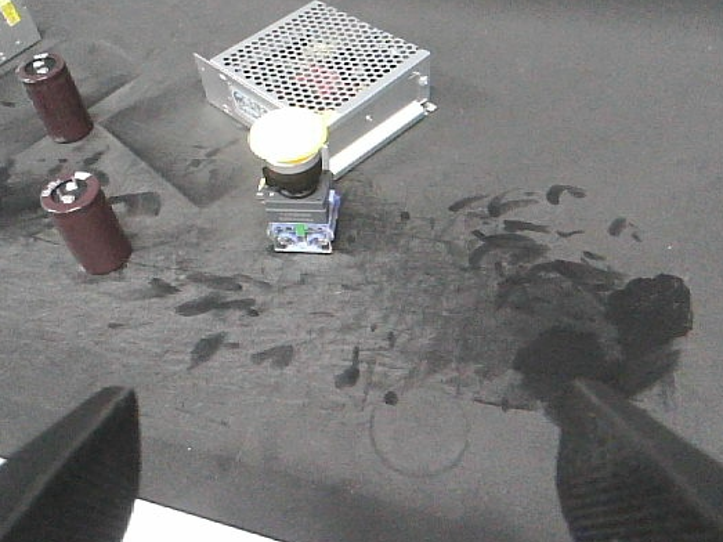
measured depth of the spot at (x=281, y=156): 325 mm
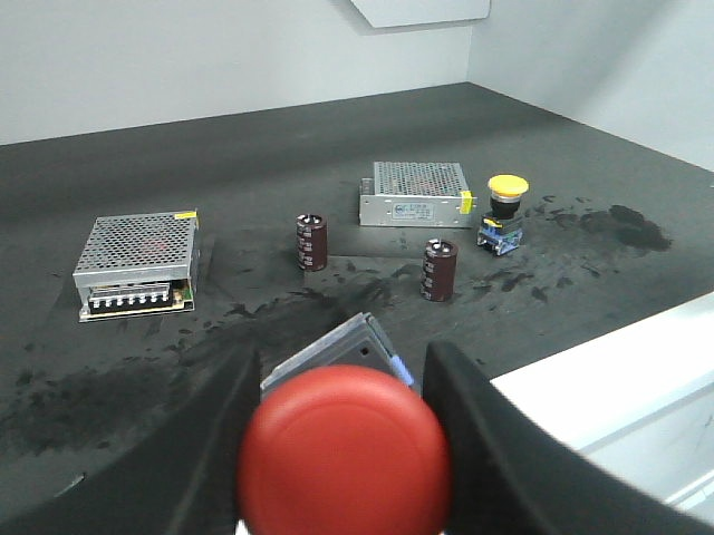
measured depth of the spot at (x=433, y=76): 1147 mm
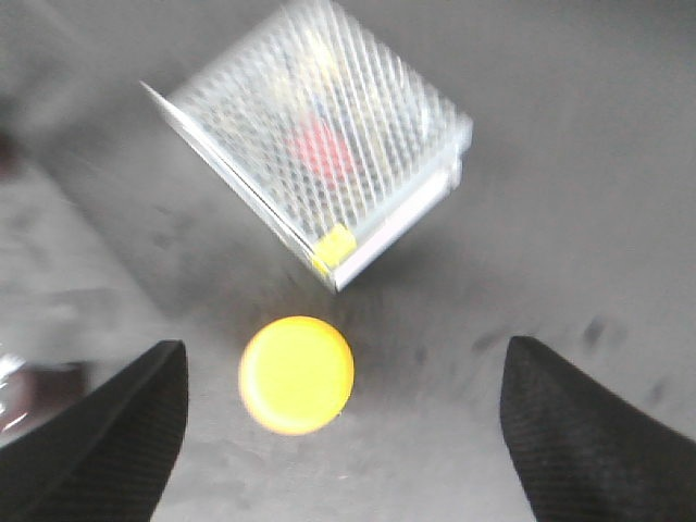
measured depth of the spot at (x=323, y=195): 247 mm
